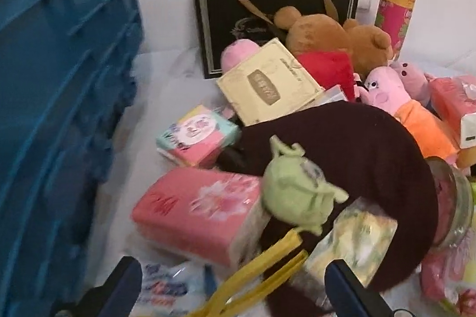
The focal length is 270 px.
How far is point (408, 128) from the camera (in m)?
0.280
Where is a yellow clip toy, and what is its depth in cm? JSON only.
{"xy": [205, 314], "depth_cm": 21.1}
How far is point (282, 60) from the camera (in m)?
0.306
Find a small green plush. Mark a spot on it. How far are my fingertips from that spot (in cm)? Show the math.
Where the fingertips would meet: pixel (230, 259), depth ≈ 13.1 cm
Small green plush: pixel (298, 194), depth ≈ 20.7 cm
Ahead = object depth - fingertip depth = 20.7 - 13.1 = 7.6 cm
Right of the fingertips ≈ 5.3 cm
Down from the fingertips ≈ -3.0 cm
Distance = sqrt(ahead^2 + right^2 + down^2) = sqrt(7.6^2 + 5.3^2 + (-3.0)^2) = 9.7 cm
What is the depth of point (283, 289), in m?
0.232
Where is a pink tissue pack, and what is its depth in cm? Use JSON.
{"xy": [196, 216], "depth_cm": 23.1}
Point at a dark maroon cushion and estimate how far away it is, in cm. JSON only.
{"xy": [356, 172], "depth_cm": 23.6}
